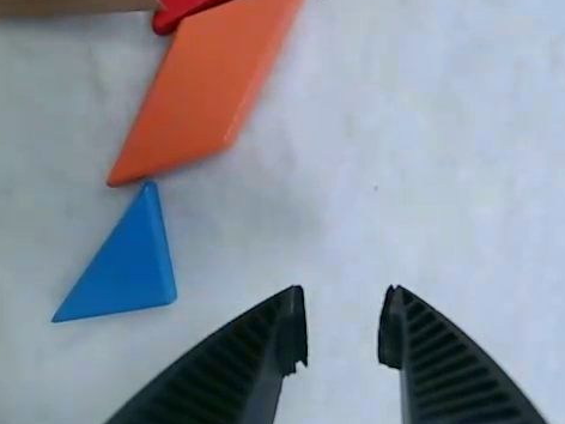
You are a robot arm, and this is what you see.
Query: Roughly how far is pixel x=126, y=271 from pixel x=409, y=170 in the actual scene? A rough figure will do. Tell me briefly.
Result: Straight line: 88 millimetres.
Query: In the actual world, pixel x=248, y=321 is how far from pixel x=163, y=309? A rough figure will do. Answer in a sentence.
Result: It's about 59 millimetres.
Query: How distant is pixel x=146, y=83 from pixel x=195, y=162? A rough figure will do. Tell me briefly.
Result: Estimated: 26 millimetres.
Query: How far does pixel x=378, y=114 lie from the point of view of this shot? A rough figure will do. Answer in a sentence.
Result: The depth is 158 millimetres.
